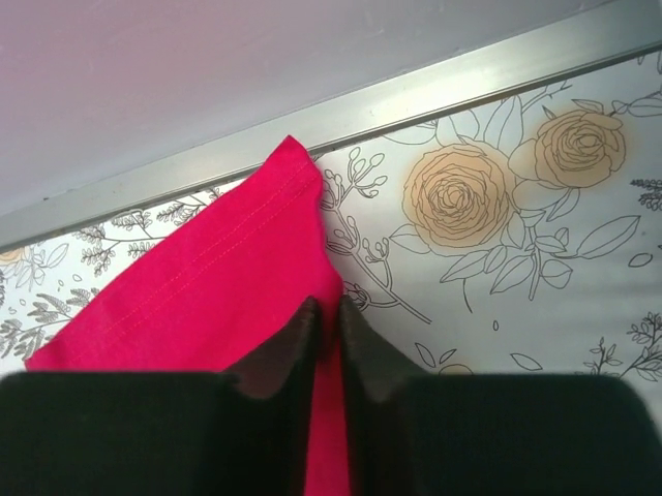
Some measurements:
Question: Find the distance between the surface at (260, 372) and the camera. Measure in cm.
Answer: About 8.0 centimeters.

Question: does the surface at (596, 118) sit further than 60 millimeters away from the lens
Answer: Yes

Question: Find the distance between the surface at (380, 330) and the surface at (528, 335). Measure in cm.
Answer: Around 5.1 centimeters, point to point.

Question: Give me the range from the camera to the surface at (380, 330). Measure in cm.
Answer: It's about 15.5 centimeters away.

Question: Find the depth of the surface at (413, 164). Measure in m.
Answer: Close to 0.154 meters.

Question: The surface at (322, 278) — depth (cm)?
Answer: It's about 16.0 centimeters away.

